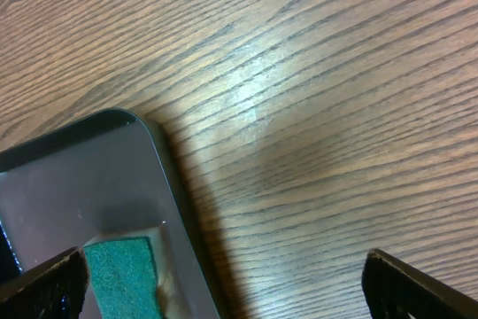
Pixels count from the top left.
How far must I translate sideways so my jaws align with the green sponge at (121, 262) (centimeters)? It comes to 7.4 centimeters left.
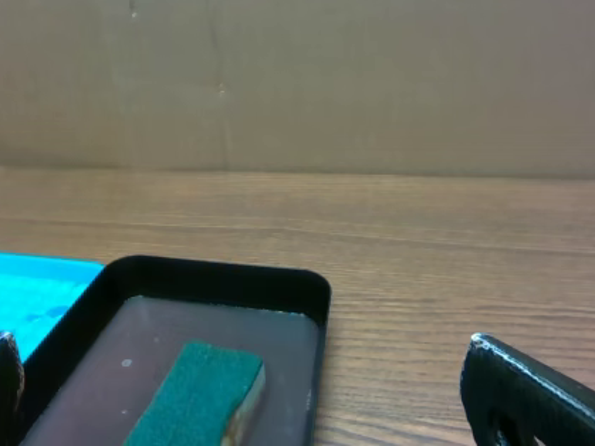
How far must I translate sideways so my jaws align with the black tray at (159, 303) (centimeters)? It comes to 7.0 centimeters left.
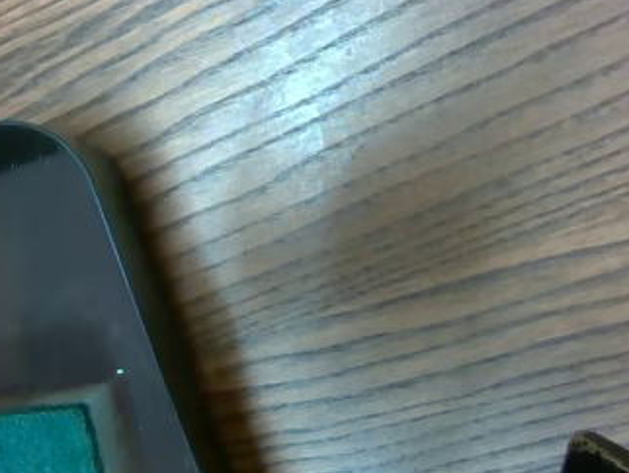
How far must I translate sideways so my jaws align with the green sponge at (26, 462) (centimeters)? It comes to 7.4 centimeters left.
